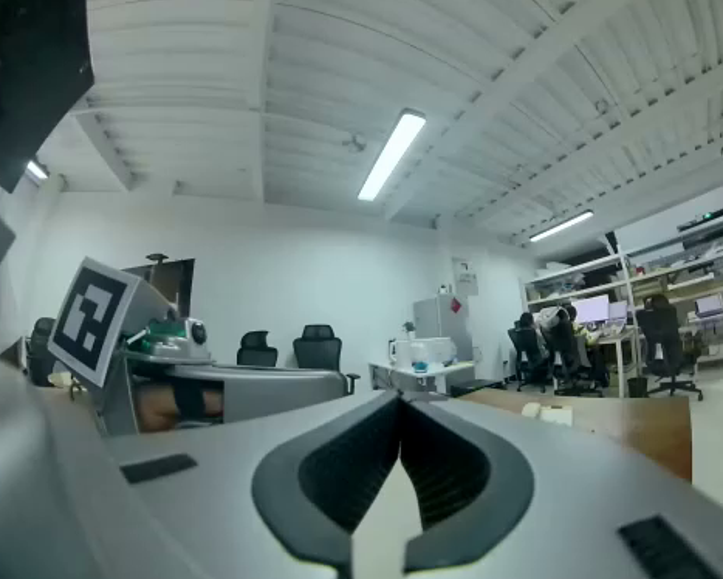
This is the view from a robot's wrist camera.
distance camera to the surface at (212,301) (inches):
93.4
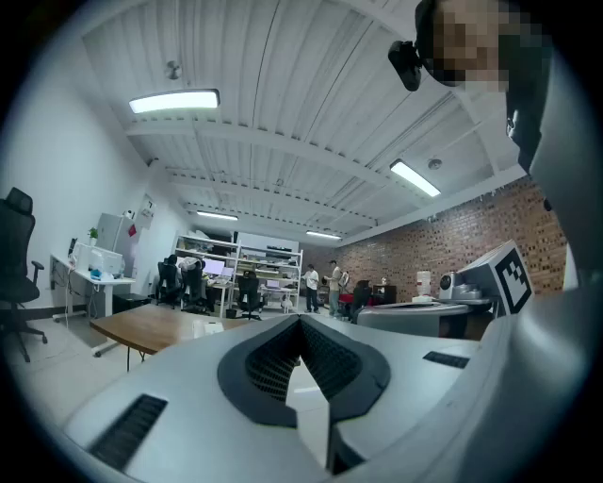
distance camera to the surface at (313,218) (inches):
166.7
